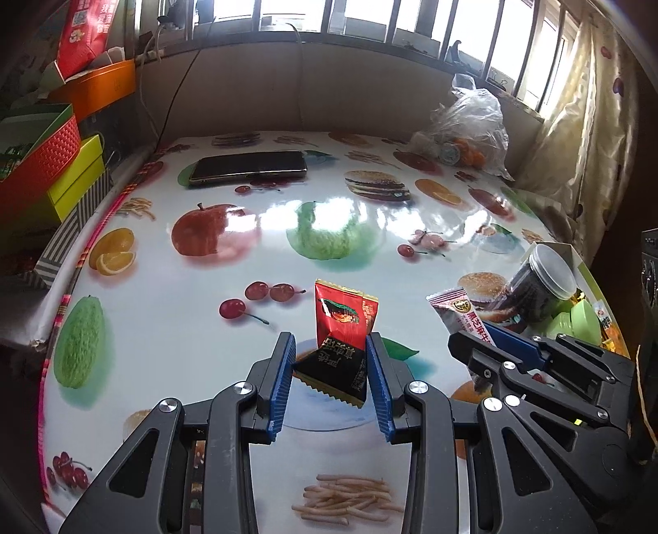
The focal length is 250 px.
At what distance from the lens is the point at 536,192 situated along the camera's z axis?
56.9 cm

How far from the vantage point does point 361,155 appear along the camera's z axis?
0.397 meters

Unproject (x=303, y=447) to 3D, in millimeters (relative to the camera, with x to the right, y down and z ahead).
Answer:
(-14, 105, 129)

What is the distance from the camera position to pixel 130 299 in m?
0.172

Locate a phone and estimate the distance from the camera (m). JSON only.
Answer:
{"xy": [249, 167], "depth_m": 0.309}

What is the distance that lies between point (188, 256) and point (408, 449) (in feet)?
0.785

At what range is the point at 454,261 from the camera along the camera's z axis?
25.3cm

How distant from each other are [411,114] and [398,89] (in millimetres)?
69

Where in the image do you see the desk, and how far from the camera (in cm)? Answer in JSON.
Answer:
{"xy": [185, 321], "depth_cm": 17.1}

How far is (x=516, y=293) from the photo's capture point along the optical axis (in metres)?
0.221

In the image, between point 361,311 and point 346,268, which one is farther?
point 346,268

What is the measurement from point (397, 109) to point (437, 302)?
0.507 meters

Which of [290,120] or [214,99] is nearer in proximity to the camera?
[214,99]

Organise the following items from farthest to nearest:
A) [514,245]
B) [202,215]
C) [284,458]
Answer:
[514,245] → [202,215] → [284,458]

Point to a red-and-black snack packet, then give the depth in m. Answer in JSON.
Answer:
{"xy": [344, 337], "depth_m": 0.112}

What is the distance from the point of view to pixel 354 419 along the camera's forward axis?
144mm

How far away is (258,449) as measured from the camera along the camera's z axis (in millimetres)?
124

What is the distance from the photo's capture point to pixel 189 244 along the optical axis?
0.220m

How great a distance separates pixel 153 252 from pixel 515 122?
895 mm

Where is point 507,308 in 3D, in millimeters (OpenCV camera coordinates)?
(192, 35, 218)
